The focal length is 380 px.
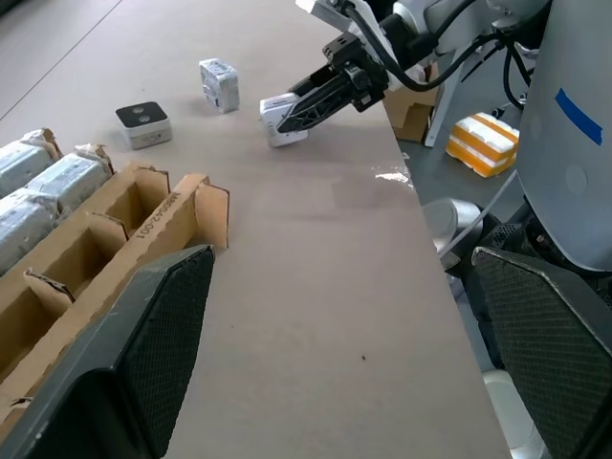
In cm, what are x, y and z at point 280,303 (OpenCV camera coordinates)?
(-1.6, 4.4, 23.2)

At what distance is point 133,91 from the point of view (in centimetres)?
39.9

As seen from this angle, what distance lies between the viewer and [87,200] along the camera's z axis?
9.03 inches

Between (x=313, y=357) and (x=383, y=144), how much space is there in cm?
23.0

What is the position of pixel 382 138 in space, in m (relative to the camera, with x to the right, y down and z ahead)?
(0.076, -0.093, 0.371)

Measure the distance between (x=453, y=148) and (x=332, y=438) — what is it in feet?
5.101

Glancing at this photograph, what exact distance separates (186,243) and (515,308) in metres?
0.216

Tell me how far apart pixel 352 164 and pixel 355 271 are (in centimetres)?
12.1

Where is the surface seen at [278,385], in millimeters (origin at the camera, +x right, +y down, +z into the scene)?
(-14, 80, 196)

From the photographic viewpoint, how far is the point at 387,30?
0.983 ft

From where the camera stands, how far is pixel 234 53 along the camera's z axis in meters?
0.477

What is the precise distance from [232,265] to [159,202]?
2.58 inches

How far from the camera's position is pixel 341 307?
23.2 centimetres

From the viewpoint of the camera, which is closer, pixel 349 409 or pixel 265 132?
pixel 349 409

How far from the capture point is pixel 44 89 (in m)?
0.386

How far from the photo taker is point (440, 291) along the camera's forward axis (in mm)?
246

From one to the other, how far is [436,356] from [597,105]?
0.539ft

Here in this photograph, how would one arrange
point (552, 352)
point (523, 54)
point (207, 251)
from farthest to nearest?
point (523, 54), point (207, 251), point (552, 352)

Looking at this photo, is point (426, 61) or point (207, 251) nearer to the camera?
point (207, 251)

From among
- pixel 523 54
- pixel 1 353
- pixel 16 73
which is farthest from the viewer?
pixel 16 73

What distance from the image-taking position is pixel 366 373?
20.3cm

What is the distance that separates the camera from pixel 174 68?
1.444ft

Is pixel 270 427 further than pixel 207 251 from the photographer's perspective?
Yes
